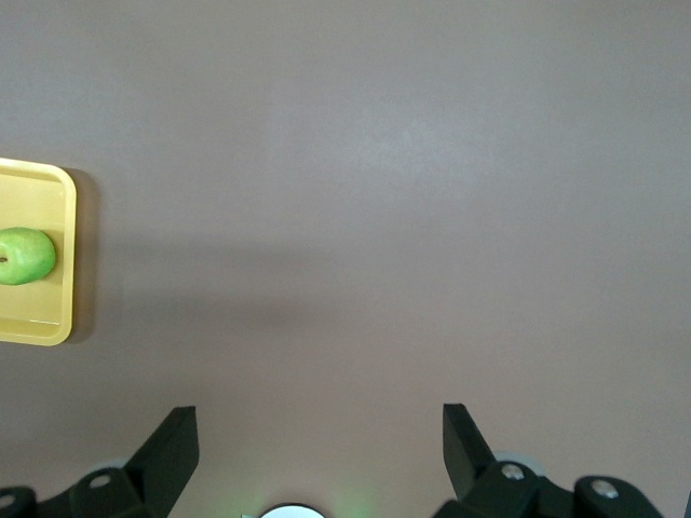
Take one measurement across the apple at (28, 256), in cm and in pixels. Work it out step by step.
True span ≈ 7.4 cm
Endpoints: (28, 228), (28, 282)
Apparent span = 282 - 228 = 54 px
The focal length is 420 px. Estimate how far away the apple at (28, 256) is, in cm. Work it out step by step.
Distance = focal length × true span / apparent span = 420 × 7.4 / 54 = 57.6 cm
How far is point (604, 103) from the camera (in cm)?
60.3
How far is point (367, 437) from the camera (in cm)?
68.4
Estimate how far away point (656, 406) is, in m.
0.690
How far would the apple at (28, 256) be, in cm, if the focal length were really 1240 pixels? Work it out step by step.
Distance = focal length × true span / apparent span = 1240 × 7.4 / 54 = 169.9 cm
